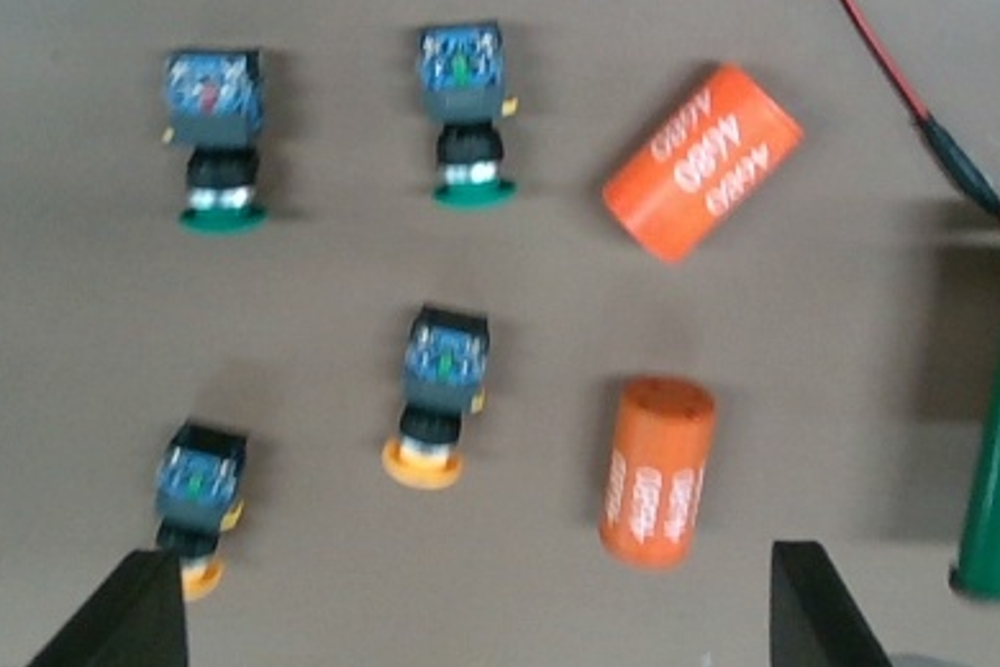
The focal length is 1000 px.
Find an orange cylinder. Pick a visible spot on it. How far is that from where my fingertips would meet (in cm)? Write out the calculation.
Where the fingertips would meet: pixel (484, 566), depth: about 16.4 cm
Orange cylinder: pixel (729, 134), depth: about 41.0 cm
Ahead = object depth - fingertip depth = 41.0 - 16.4 = 24.6 cm
Right of the fingertips: about 8.6 cm
Down from the fingertips: about -8.5 cm
Total distance = sqrt(ahead^2 + right^2 + down^2) = sqrt(24.6^2 + 8.6^2 + (-8.5)^2) = 27.4 cm
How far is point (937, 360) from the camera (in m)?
0.489
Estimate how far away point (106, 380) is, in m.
0.482
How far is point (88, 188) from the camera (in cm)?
45.3
